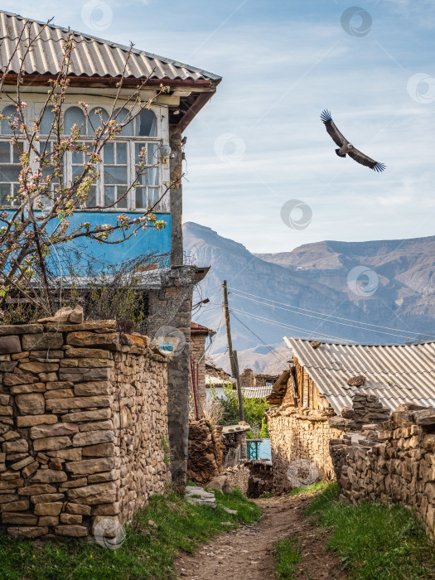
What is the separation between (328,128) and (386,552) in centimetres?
935

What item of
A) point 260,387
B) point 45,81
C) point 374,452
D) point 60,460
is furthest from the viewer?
point 260,387

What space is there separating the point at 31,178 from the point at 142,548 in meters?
4.69

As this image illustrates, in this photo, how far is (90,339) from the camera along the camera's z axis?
705 cm

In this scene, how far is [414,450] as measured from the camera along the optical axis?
6984mm

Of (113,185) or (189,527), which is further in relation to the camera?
(113,185)

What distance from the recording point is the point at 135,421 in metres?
8.52

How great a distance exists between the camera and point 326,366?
64.4 ft

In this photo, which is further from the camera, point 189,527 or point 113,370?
point 189,527

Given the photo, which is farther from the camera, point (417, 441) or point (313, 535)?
point (313, 535)

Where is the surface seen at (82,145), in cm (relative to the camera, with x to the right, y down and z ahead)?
(-177, -189, 890)

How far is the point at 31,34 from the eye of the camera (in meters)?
12.1

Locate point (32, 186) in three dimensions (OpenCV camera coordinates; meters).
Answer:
(-2.25, -1.26, 8.27)

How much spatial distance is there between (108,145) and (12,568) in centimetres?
742

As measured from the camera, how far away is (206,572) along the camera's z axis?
314 inches

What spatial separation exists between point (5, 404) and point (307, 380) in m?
14.3

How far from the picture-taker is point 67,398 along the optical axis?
273 inches

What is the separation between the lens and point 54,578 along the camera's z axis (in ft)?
19.9

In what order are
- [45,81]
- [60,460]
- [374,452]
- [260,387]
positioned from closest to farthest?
[60,460] < [374,452] < [45,81] < [260,387]

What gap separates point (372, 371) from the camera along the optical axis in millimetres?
20094

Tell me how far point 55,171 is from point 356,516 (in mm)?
5621

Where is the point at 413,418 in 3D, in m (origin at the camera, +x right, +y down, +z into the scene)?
(2.13, 1.39, 7.38)

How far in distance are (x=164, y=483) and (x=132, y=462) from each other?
2.67 metres
